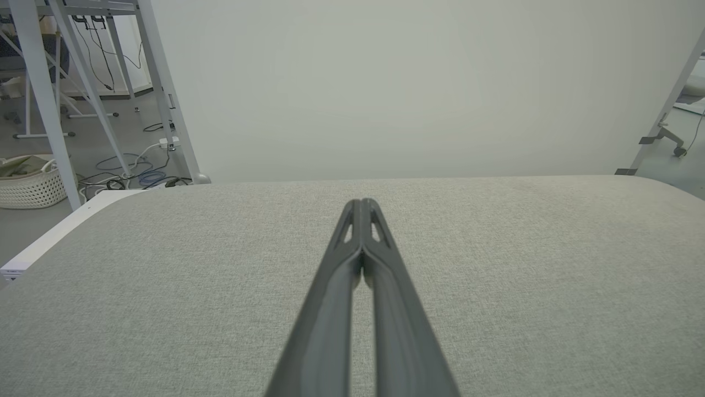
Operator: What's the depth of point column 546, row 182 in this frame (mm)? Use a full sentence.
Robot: From where the picture was taken, point column 546, row 182 is about 485 mm away.
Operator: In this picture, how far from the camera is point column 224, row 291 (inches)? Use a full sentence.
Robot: Measured from the camera, point column 224, row 291 is 10.4 in away.
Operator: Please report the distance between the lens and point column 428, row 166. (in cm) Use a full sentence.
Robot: Along the camera's viewing axis, point column 428, row 166 is 71.2 cm out.
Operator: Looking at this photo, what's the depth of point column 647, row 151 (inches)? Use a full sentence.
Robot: The depth of point column 647, row 151 is 26.5 in.
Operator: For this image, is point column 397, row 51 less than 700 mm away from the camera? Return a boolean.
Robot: true
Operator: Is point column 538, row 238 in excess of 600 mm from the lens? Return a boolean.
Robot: false
